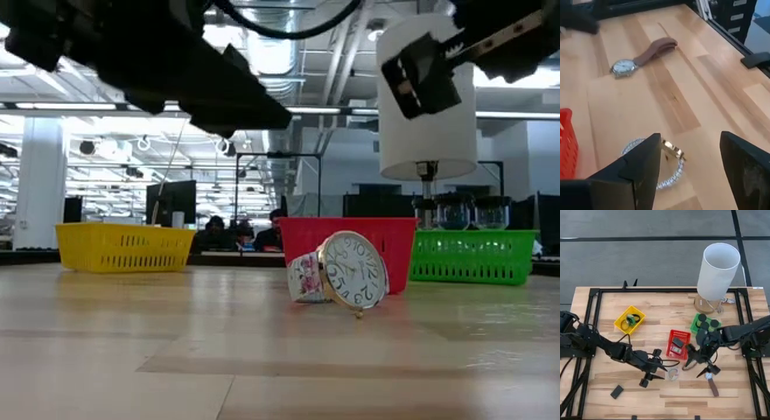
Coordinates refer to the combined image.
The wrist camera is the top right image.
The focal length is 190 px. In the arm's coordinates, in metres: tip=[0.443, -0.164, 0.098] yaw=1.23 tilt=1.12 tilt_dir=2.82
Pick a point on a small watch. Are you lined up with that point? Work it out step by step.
Small watch: at (665, 158)
Where the gripper would land if lowered straight down: (691, 199)
Error right in the image ≈ -0.026 m
Error up in the image ≈ 0.044 m
Image right, in the arm's axes = (cos(yaw), sin(yaw)) = (cos(1.23), sin(1.23)) = (0.334, 0.942)
Image up, in the arm's axes = (-sin(yaw), cos(yaw)) = (-0.942, 0.334)
Move = error right × image right + error up × image up = -0.026 × (0.334, 0.942) + 0.044 × (-0.942, 0.334) = (-0.050, -0.010) m
Target = tip + move = (0.443, -0.164) + (-0.050, -0.010) = (0.393, -0.174) m
Length of the move = √((-0.050)² + (-0.010)²) = 0.051 m
Lined up (within 0.02 m)? 0.051 ≥ 0.02, so no
